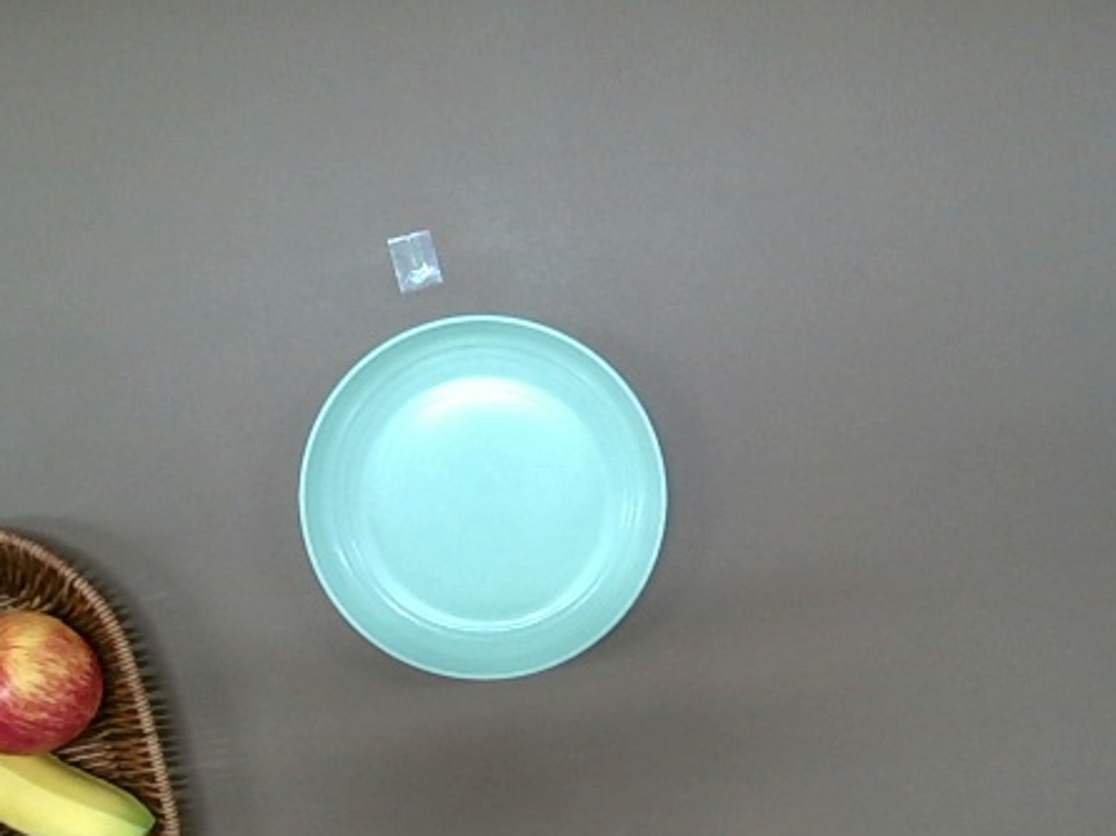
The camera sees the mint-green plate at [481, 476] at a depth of 0.542 meters.
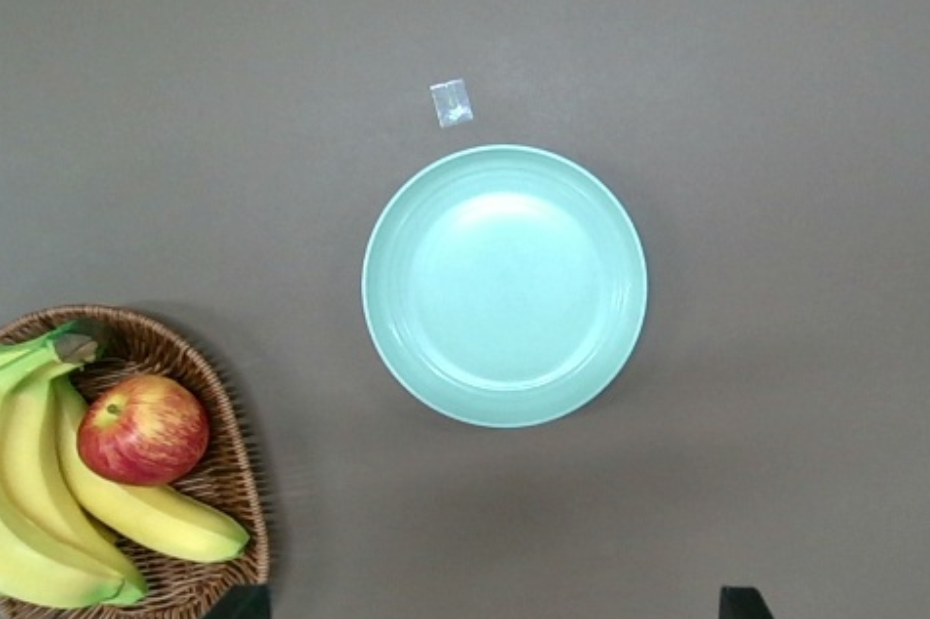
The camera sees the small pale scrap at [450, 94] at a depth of 0.535 meters.
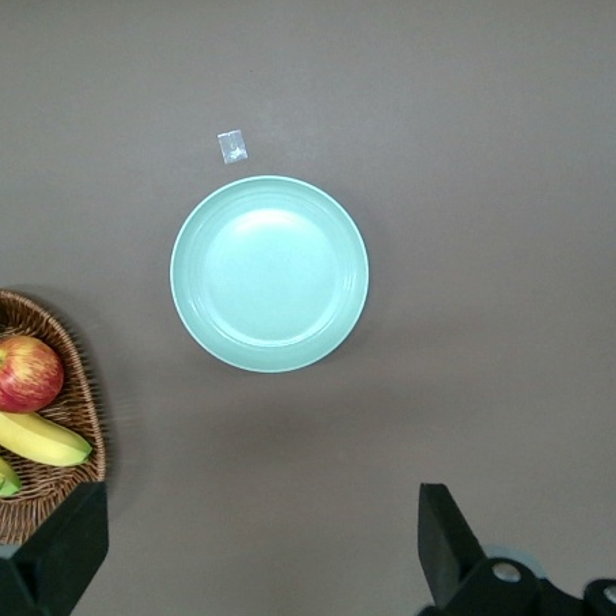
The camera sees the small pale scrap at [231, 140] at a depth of 0.535 meters.
